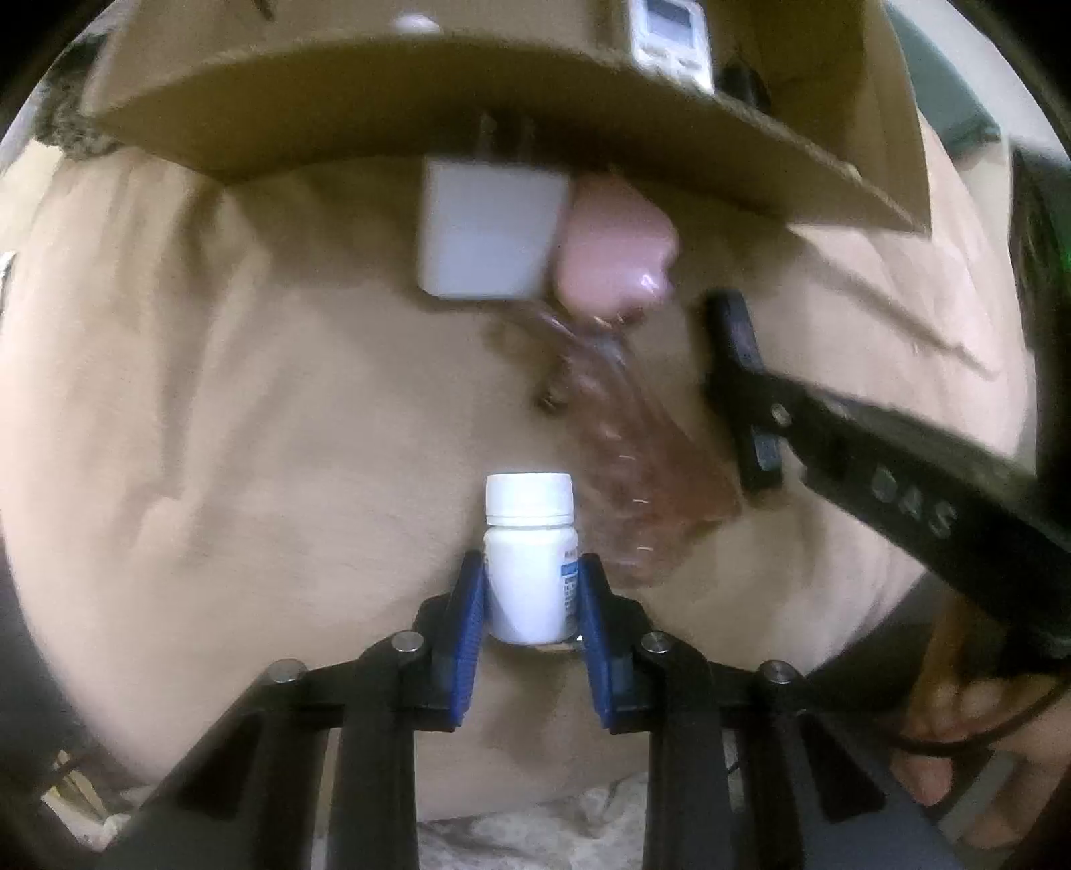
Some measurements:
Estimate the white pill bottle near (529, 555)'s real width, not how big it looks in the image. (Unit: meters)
In reality, the white pill bottle near (529, 555) is 0.026 m wide.

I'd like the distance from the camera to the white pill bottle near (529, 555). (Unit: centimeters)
The white pill bottle near (529, 555) lies at roughly 10.5 cm from the camera.

